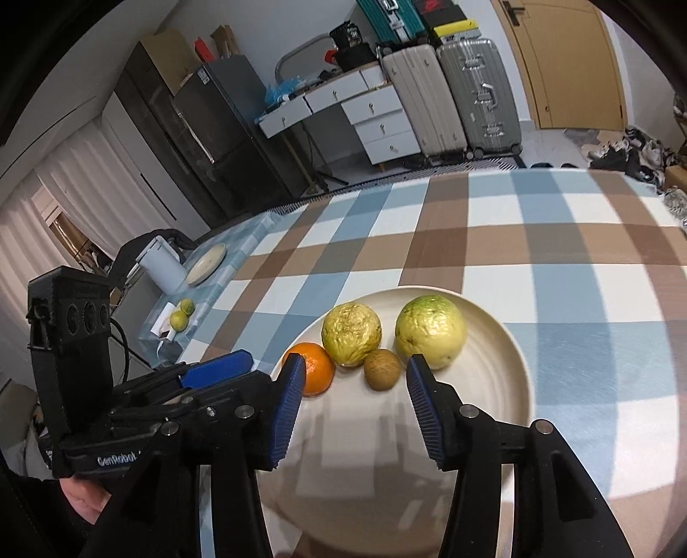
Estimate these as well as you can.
Operator: What's the depth of the cream plate at (211, 260) in this frame in centimetres? No need to be exact.
Robot: Roughly 85 centimetres
Operator: the depth at the small brown round fruit in centimetres? No need to be exact.
Robot: Roughly 18 centimetres
Operator: Give me the width of the small brown round fruit, please. (in centimetres) No need to be exact.
Robot: Roughly 3 centimetres
